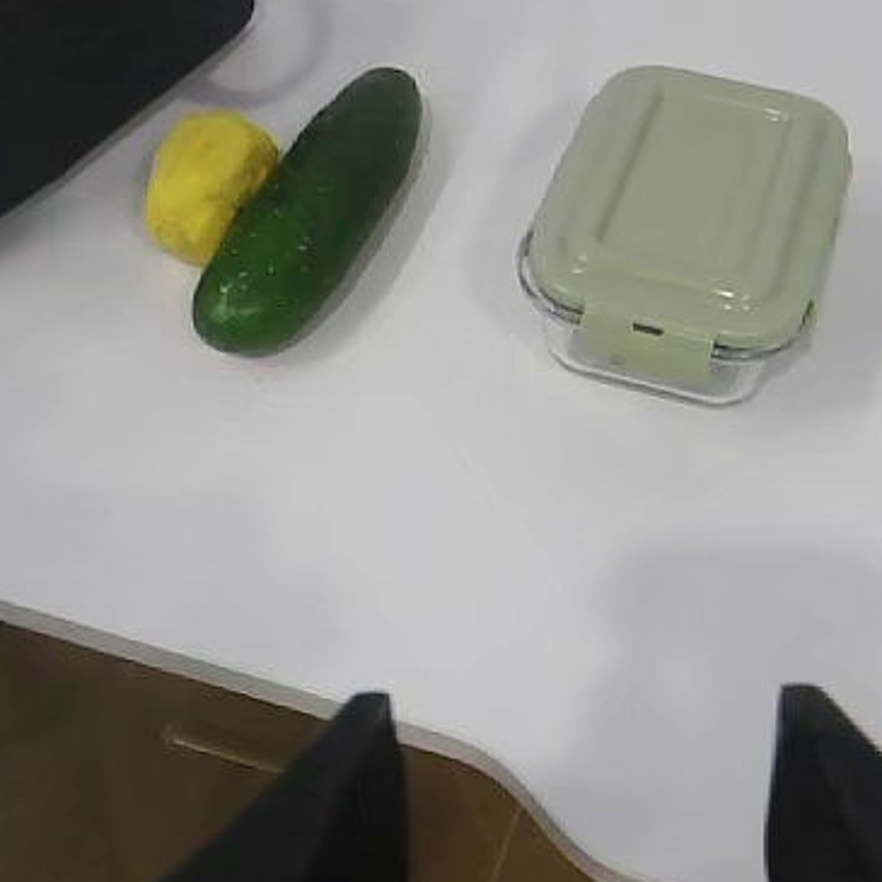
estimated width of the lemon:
3.7 centimeters
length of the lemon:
6.2 centimeters
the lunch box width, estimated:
10.9 centimeters
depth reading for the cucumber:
45.3 centimeters
